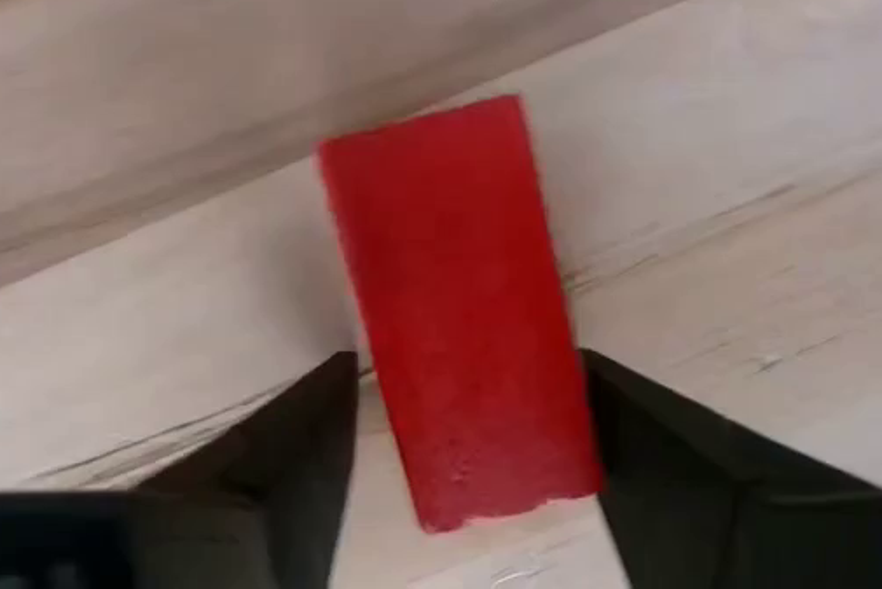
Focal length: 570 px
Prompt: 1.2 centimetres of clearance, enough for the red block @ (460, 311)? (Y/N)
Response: N

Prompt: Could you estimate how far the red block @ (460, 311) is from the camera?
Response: 0.081 metres from the camera.

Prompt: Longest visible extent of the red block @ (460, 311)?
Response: It's about 0.060 metres long.

